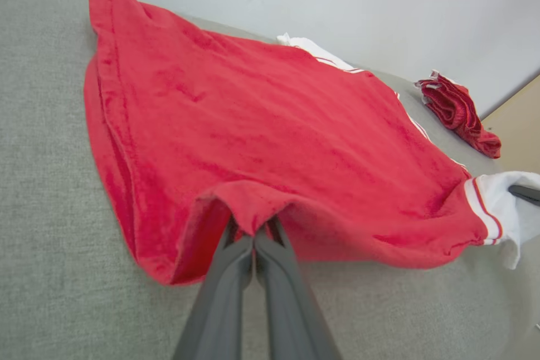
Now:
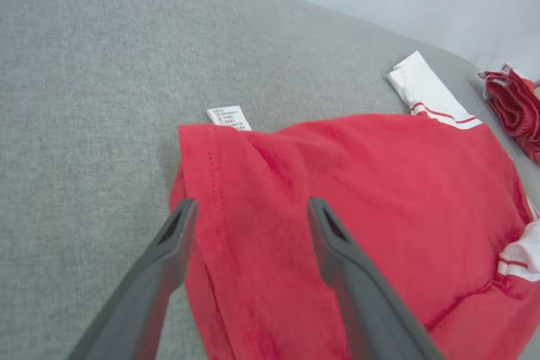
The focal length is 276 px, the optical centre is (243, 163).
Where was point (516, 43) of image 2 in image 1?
[461, 71]
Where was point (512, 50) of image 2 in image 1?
[459, 76]
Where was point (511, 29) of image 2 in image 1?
[452, 58]
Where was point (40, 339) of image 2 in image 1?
[15, 197]
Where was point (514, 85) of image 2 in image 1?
[443, 86]
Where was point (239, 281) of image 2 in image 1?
[178, 177]
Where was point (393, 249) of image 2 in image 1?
[322, 183]
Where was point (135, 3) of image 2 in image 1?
hidden
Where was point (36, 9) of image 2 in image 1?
[37, 17]
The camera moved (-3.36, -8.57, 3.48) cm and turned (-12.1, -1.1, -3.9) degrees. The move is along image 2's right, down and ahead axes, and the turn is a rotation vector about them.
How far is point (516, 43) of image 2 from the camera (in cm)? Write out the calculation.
Same point in image 1: (461, 71)
Lens distortion: too large to triangulate
Depth by eye ≈ 77.7 cm
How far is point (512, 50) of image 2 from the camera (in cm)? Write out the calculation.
Same point in image 1: (459, 76)
Lens distortion: too large to triangulate
Depth by eye ≈ 80.3 cm
